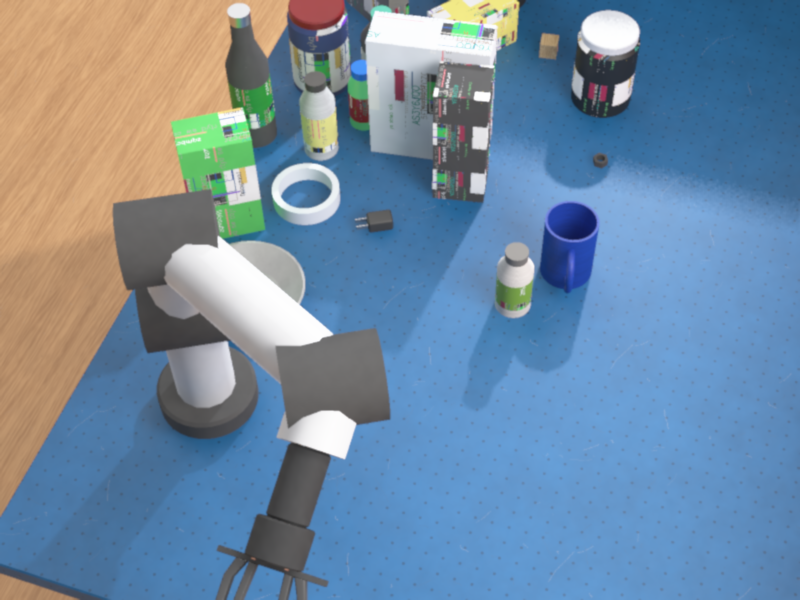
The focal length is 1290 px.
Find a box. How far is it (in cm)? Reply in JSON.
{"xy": [414, 75], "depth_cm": 173.8}
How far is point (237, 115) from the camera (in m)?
1.672
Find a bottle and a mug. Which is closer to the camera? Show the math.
Bottle: at (359, 96), depth ≈ 184.6 cm
Mug: at (565, 255), depth ≈ 166.1 cm
Depths: 166.1 < 184.6
Closer to the camera: mug
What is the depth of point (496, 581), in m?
1.466
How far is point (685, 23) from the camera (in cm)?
203.0
